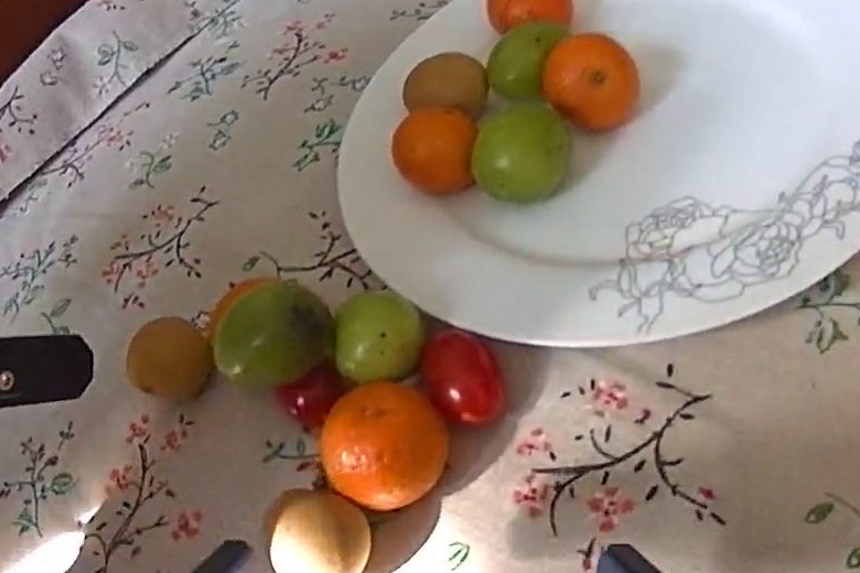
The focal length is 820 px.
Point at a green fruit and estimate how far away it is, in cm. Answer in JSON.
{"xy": [272, 334], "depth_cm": 21.5}
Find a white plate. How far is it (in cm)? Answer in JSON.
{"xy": [775, 140], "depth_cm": 23.5}
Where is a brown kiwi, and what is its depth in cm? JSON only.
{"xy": [450, 80], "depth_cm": 27.5}
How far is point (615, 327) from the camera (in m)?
0.211
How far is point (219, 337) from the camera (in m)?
0.223
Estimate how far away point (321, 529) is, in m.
0.205
